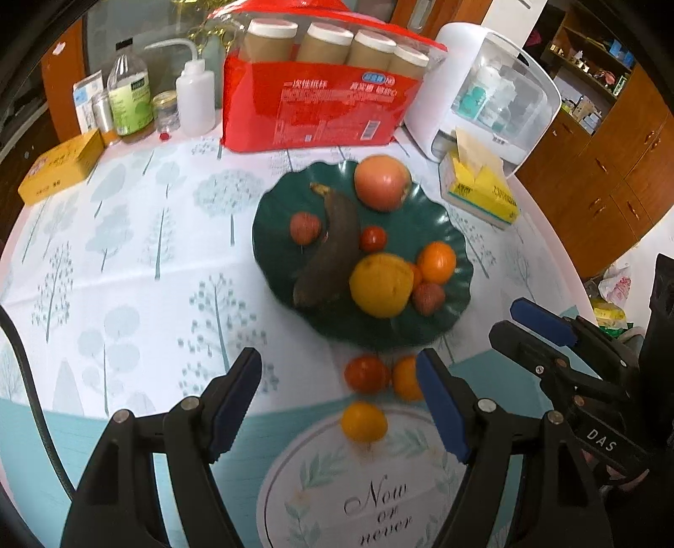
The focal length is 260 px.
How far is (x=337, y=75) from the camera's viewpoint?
240mm

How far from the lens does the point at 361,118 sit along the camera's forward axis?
325 millimetres

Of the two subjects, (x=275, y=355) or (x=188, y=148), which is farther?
(x=188, y=148)

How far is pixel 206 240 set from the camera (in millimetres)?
243

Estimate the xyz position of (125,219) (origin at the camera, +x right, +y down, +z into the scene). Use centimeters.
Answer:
(-25.4, -8.0, 23.0)

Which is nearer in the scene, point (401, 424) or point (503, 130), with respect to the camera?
point (401, 424)

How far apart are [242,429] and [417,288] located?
0.201 m

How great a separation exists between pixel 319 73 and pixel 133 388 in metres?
0.378

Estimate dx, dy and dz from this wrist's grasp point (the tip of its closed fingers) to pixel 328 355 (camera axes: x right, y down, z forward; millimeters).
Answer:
(-6, 25, 88)

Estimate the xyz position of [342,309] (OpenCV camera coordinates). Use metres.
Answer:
(0.007, 0.021, 0.233)

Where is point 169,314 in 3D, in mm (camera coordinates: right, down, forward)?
(-150, 26, 200)

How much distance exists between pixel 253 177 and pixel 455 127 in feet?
1.067

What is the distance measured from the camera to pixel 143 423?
0.201 ft

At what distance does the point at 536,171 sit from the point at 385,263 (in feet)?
6.361

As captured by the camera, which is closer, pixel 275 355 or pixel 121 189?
pixel 275 355

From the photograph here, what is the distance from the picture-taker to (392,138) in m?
0.429

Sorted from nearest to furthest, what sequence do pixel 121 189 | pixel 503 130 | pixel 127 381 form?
pixel 127 381, pixel 121 189, pixel 503 130

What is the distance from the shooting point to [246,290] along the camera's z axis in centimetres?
22.9

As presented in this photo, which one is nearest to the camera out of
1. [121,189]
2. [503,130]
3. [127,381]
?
[127,381]

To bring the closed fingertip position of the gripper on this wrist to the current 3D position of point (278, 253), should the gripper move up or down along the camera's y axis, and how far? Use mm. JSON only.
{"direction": "up", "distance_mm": 65}

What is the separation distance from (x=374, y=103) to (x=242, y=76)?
18.9 centimetres

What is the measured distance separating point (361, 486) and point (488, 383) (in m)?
0.175

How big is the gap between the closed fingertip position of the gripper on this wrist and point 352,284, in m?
0.095

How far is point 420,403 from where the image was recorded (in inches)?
8.42

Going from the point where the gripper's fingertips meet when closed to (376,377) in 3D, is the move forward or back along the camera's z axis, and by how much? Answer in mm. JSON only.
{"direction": "forward", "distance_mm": 62}

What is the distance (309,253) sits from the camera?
25.7 cm

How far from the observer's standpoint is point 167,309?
0.660ft
